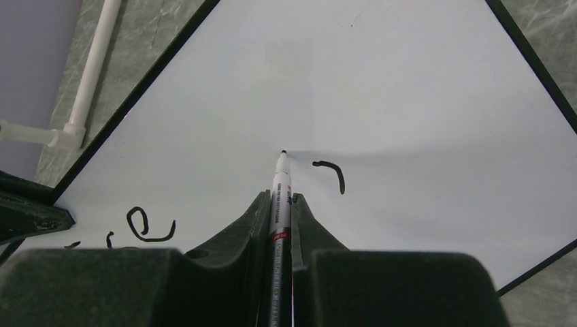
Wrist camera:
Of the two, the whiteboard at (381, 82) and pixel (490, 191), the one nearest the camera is the whiteboard at (381, 82).
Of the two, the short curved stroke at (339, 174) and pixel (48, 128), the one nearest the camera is the short curved stroke at (339, 174).
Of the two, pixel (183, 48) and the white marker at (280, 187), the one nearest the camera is the white marker at (280, 187).
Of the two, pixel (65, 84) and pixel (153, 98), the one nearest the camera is pixel (153, 98).
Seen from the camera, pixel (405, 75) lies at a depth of 17.1 cm.
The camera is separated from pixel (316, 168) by 19.3 cm.
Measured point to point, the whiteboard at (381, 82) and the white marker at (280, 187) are 8.7 cm apart.
